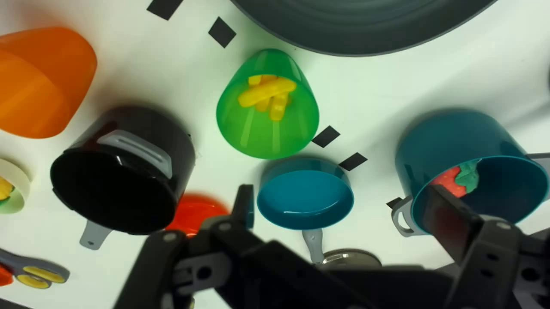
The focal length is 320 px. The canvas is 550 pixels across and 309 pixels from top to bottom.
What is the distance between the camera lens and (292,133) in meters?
0.274

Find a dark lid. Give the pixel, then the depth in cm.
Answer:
(352, 257), 49.4 cm

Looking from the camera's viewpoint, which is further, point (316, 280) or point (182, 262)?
point (182, 262)

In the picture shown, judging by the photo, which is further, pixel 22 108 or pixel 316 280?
pixel 22 108

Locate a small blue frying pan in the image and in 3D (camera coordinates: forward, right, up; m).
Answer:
[306, 193], at (0.402, 0.038, -0.049)

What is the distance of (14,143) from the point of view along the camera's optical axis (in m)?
0.365

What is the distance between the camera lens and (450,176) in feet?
1.037

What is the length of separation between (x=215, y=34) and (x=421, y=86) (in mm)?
200

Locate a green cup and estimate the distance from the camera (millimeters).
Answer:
[267, 137], 279 millimeters

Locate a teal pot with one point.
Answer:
(455, 133)

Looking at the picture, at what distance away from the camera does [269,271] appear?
0.086 metres

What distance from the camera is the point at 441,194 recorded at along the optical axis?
14.2cm

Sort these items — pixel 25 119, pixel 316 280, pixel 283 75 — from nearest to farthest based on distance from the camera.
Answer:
pixel 316 280 < pixel 283 75 < pixel 25 119

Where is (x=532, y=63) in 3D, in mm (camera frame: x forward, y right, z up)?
(287, 232, 84)

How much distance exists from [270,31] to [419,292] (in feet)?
0.683

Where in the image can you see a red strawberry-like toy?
[449, 180]

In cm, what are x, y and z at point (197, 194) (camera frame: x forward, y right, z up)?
(41.3, -10.4, -5.1)

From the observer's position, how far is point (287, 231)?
46.1 centimetres

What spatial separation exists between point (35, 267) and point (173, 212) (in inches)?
15.51

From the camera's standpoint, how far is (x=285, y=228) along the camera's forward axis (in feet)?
1.504

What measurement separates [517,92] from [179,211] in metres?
0.407

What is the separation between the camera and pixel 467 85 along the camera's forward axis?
303 mm

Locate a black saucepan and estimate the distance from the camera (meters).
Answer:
[172,145], 0.298 meters
